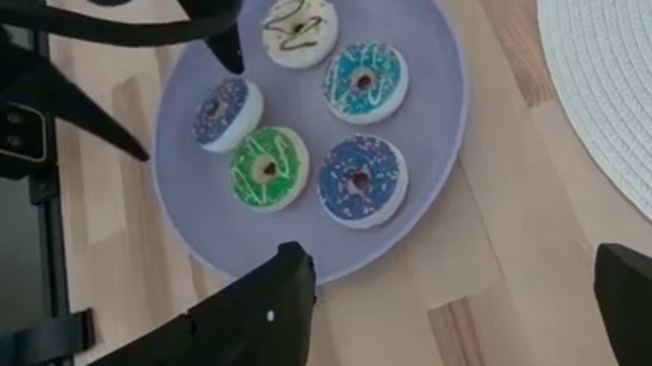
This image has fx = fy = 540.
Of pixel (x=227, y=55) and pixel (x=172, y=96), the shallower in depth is pixel (x=227, y=55).
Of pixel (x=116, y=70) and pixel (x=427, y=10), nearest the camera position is pixel (x=427, y=10).
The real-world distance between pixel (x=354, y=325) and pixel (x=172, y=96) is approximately 18 centimeters.
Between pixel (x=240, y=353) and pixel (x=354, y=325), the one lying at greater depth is pixel (x=354, y=325).
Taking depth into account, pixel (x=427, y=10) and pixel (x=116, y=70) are 24 centimeters apart.
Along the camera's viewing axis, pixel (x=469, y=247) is 27 centimeters out.
